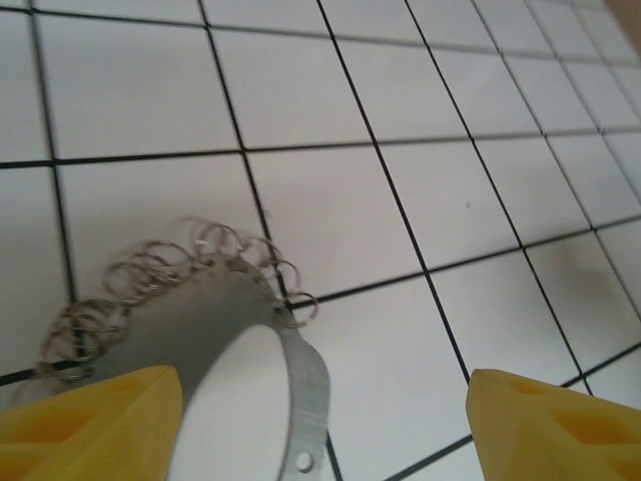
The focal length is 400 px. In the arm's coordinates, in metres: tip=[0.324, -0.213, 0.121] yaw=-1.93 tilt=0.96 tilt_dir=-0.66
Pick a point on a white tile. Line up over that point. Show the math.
White tile: at (134, 87)
Spot straight below the gripper: (231, 406)
Offset right in the picture ≈ -0.074 m
Offset up in the picture ≈ 0.172 m
Picture right, in the arm's axes = (cos(yaw), sin(yaw)) = (cos(-1.93), sin(-1.93)) = (-0.352, -0.936)
Picture up, in the arm's axes = (-sin(yaw), cos(yaw)) = (0.936, -0.352)
Move = offset right × picture right + offset up × picture up = -0.074 × (-0.352, -0.936) + 0.172 × (0.936, -0.352) = (0.187, 0.009) m
New position = tip + move = (0.324, -0.213) + (0.187, 0.009) = (0.511, -0.204) m
Length of the move = √(0.187² + 0.009²) = 0.187 m
Lined up before the move (within 0.02 m)? 0.187 ≥ 0.02, so no
